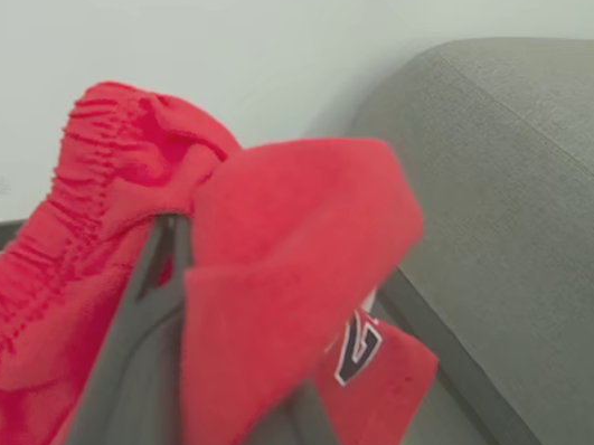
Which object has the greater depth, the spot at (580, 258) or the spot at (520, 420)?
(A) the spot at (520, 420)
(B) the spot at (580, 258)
A
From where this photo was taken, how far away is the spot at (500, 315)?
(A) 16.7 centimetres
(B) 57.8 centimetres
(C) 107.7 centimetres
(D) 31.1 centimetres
B
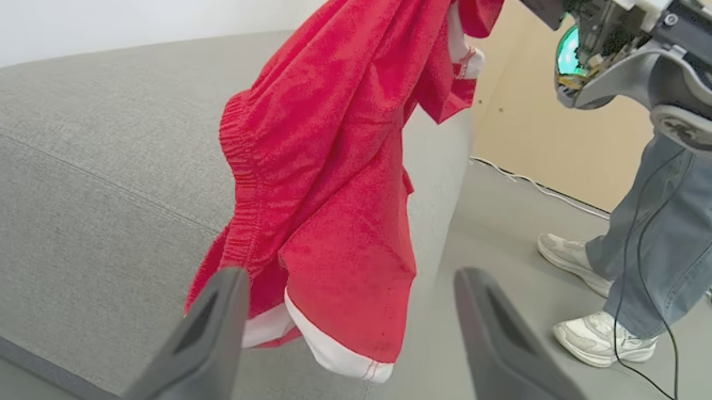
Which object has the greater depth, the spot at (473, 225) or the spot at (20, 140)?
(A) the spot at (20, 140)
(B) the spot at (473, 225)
B
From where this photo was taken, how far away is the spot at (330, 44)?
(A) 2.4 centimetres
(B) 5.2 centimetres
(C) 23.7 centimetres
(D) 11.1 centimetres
C
